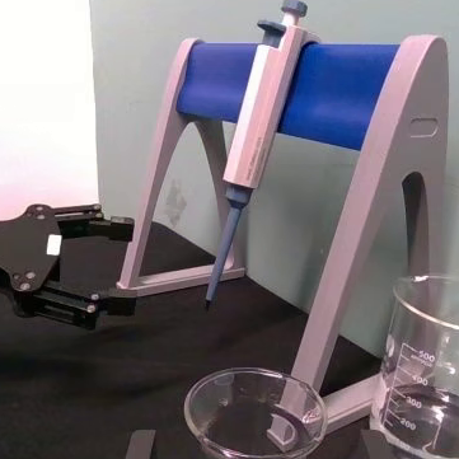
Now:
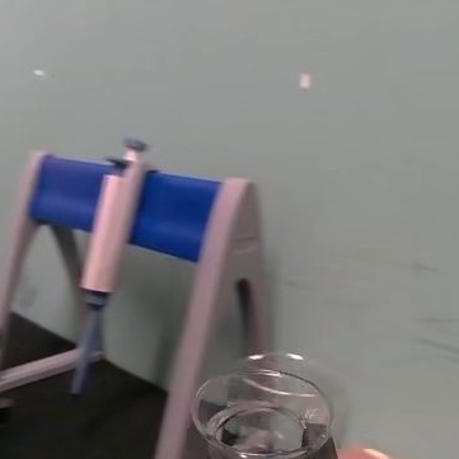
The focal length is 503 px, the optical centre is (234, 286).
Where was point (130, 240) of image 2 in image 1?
[280, 127]
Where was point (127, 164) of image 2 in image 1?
[283, 31]
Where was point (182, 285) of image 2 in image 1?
[338, 192]
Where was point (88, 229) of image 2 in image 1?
[235, 119]
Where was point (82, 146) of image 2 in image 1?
[236, 39]
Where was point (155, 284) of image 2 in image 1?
[306, 194]
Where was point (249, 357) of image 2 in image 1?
[413, 278]
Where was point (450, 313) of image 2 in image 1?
out of view
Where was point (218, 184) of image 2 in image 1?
[396, 47]
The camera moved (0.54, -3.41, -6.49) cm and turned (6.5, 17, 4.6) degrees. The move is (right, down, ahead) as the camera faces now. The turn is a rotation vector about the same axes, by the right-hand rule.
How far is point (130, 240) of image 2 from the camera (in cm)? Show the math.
Match in image 1: (280, 127)
Lens distortion: small
With the camera's turn undone = (280, 127) rotated by (-6.5, -17, -4.6) degrees = (119, 188)
Shift in y = 188 - 240 = -52 px
Pixels from centre = 188 - 286 = -98 px
Depth = (focal length × move down - pixels from centre × move ahead) / shift = (503 × (-3.41) - (-98) × (-6.49)) / (-52) = (-1715.23 - 636.02) / (-52) = -2351.25 / (-52) = 45.2 cm
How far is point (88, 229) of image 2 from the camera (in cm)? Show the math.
Match in image 1: (235, 119)
Lens distortion: small
With the camera's turn undone = (235, 119) rotated by (-6.5, -17, -4.6) degrees = (72, 181)
Shift in y = 181 - 229 = -48 px
Pixels from centre = 181 - 286 = -105 px
Depth = (focal length × move down - pixels from centre × move ahead) / shift = (503 × (-3.41) - (-105) × (-6.49)) / (-48) = (-1715.23 - 681.45) / (-48) = -2396.68 / (-48) = 49.9 cm
